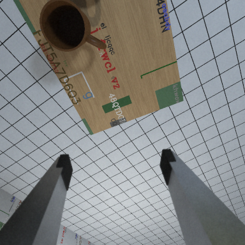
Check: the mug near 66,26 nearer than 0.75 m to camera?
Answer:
yep
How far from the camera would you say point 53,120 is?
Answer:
Point 53,120 lies at roughly 0.412 m from the camera.
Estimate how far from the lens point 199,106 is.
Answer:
Measured from the camera, point 199,106 is 0.445 m away.
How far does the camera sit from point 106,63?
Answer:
From the lens, point 106,63 is about 0.358 m away.
